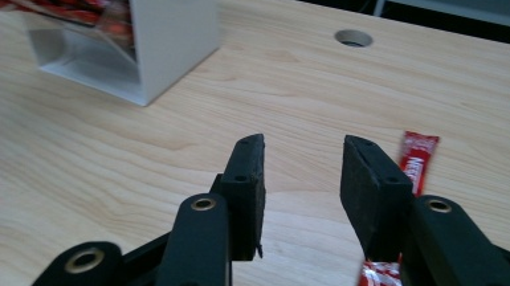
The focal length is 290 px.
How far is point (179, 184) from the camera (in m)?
0.201
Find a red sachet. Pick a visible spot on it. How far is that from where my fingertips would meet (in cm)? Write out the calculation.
Where the fingertips would meet: pixel (303, 166), depth ~ 11.2 cm
Red sachet: pixel (420, 144), depth ~ 23.5 cm
Forward = object depth - fingertip depth = 23.5 - 11.2 = 12.3 cm
Right of the fingertips ~ 10.6 cm
Down from the fingertips ~ -1.0 cm
Straight-line distance = sqrt(forward**2 + right**2 + down**2) = sqrt(12.3**2 + 10.6**2 + (-1.0)**2) = 16.3 cm
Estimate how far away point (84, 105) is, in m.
0.255
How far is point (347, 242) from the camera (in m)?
0.177
